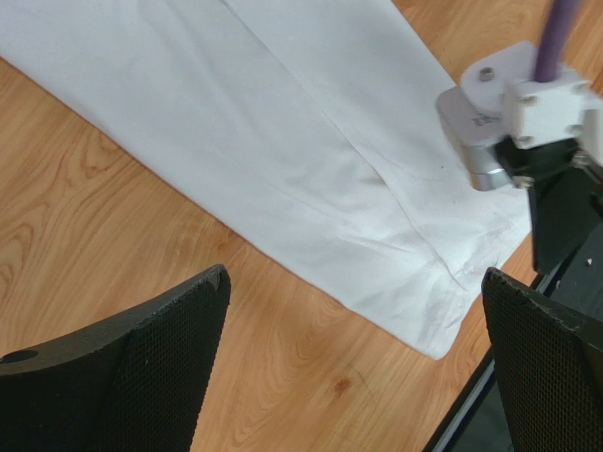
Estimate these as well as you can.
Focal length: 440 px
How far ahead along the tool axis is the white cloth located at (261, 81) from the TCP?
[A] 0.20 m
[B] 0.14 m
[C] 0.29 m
A
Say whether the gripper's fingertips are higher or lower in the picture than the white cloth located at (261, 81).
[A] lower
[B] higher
A
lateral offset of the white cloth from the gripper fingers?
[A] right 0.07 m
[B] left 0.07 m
B
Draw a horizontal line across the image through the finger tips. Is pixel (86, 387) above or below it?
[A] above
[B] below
B
